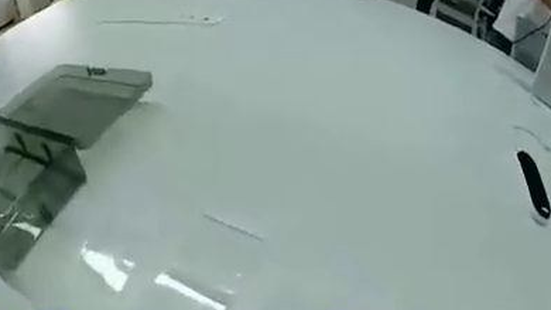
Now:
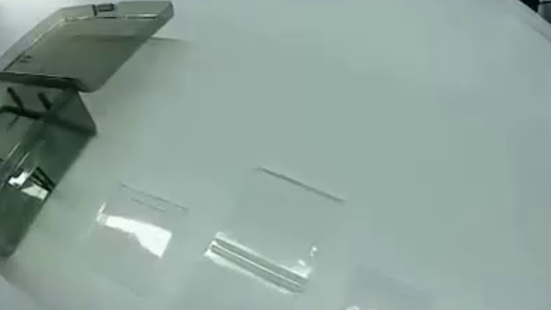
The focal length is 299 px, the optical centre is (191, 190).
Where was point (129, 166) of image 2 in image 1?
[109, 210]
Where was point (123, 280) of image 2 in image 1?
[99, 293]
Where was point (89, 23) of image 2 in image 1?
[84, 82]
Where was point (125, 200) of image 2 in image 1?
[104, 235]
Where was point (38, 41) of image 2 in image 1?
[40, 92]
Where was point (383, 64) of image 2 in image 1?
[325, 130]
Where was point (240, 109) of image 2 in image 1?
[197, 171]
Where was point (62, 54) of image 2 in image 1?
[61, 109]
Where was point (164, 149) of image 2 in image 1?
[136, 199]
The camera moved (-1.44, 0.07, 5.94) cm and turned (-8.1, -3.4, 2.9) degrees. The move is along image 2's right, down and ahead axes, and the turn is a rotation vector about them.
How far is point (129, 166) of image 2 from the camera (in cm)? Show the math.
In image 1: (109, 210)
Lens distortion: small
With the camera's turn undone = (109, 210) rotated by (8.1, 3.4, -2.9) degrees = (128, 171)
Shift in y = 171 - 166 = 5 px, too small to triangulate
Estimated depth ≈ 18.4 cm
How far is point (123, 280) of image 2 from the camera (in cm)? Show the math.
In image 1: (99, 293)
Lens distortion: too large to triangulate
Estimated depth ≈ 14.6 cm
